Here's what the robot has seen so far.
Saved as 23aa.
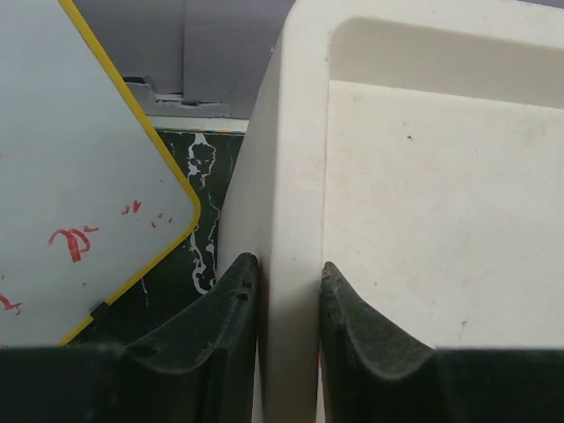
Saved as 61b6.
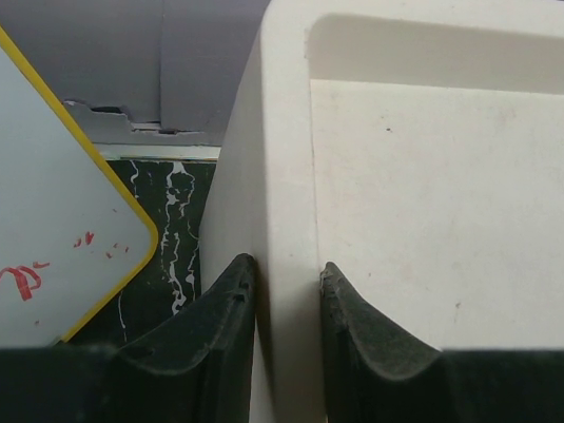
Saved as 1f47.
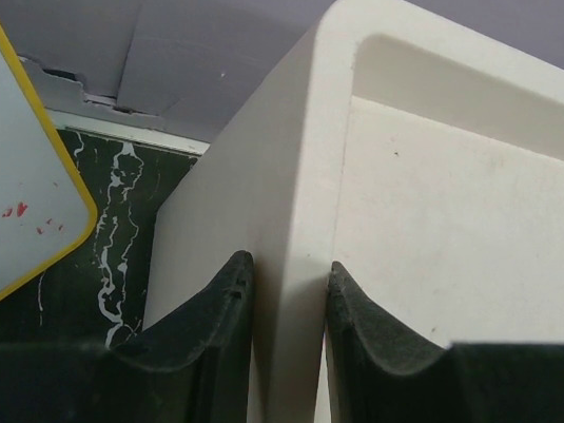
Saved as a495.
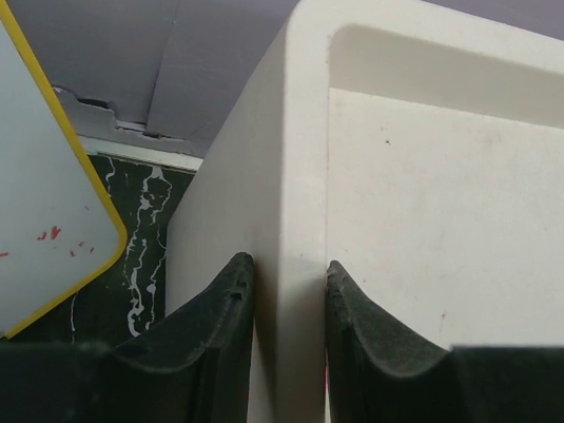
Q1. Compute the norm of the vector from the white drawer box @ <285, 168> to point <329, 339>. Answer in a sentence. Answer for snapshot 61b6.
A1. Going straight from the white drawer box @ <285, 168> to point <329, 339> covers 0.047 metres.

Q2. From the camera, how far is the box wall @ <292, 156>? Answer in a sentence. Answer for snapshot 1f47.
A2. From the lens, the box wall @ <292, 156> is about 0.123 metres away.

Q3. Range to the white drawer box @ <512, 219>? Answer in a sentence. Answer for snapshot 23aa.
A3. Measured from the camera, the white drawer box @ <512, 219> is 0.173 metres away.

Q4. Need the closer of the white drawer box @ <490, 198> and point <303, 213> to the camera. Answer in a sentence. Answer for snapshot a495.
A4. Of the two, the white drawer box @ <490, 198> and point <303, 213>, the one nearest the camera is point <303, 213>.

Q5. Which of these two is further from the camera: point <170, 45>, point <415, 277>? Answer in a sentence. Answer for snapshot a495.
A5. Measured from the camera, the farther of point <170, 45> and point <415, 277> is point <170, 45>.

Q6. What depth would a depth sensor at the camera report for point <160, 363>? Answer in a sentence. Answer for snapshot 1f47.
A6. Relative to the camera, point <160, 363> sits at a depth of 0.067 metres.

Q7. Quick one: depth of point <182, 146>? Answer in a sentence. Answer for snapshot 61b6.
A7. In camera coordinates, point <182, 146> has a depth of 0.412 metres.

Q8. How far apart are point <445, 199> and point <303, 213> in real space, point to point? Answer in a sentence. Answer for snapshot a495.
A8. A straight line from point <445, 199> to point <303, 213> would be 0.091 metres long.

